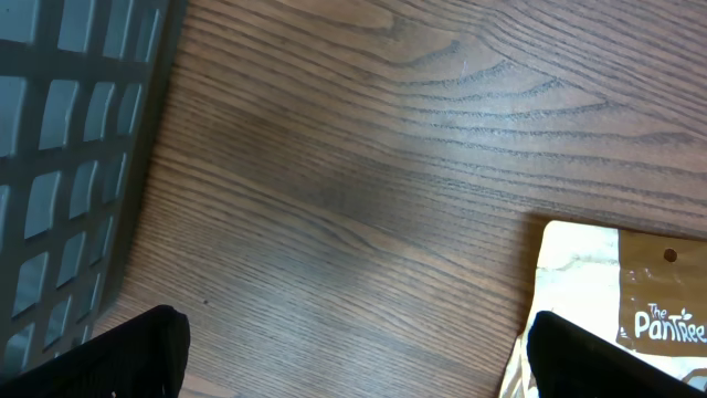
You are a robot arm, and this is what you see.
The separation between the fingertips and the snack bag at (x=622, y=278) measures 181 mm.
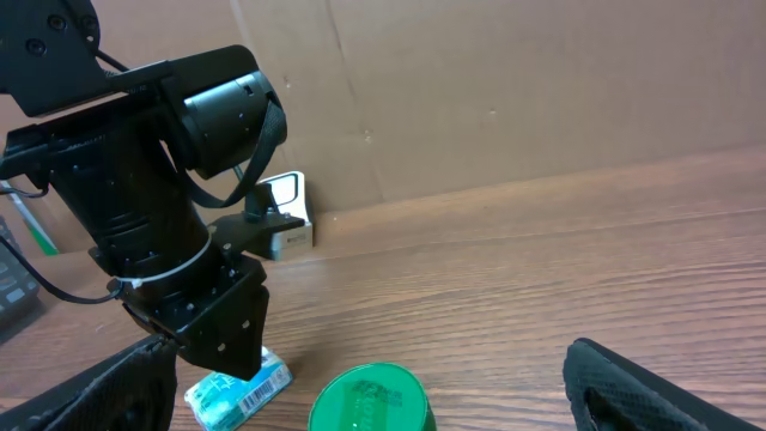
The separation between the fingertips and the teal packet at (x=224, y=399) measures 276 mm.
